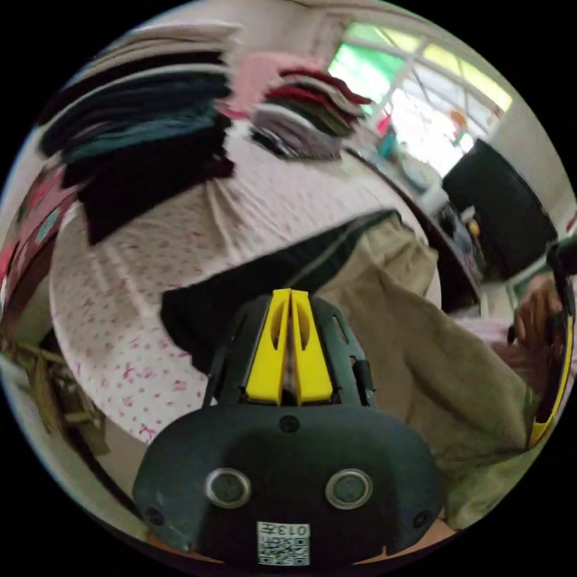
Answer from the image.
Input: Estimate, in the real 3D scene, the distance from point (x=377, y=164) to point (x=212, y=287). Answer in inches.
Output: About 59.0 inches.
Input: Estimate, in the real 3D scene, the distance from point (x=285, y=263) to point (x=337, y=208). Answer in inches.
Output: About 14.8 inches.
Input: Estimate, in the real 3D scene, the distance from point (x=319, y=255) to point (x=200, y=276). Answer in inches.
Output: About 10.4 inches.
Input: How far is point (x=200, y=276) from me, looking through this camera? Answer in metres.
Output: About 0.313 metres.
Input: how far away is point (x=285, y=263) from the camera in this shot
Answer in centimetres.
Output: About 34.6 centimetres.
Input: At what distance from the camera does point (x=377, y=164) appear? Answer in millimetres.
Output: About 1008 millimetres.
